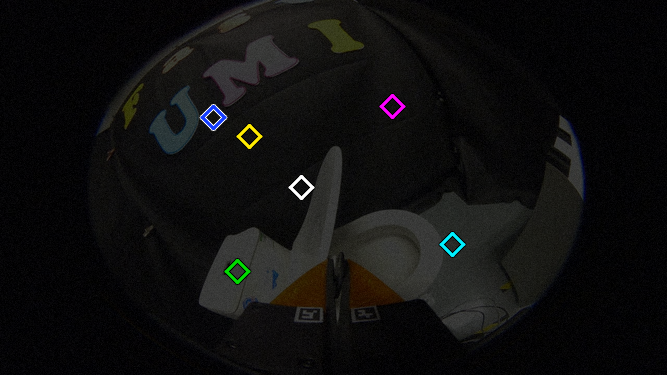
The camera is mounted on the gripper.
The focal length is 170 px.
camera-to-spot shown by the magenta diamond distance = 638 mm
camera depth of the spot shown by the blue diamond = 481 mm
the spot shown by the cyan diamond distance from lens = 706 mm
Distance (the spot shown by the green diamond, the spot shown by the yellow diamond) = 540 mm
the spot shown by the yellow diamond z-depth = 566 mm
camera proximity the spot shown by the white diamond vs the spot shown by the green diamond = the spot shown by the green diamond
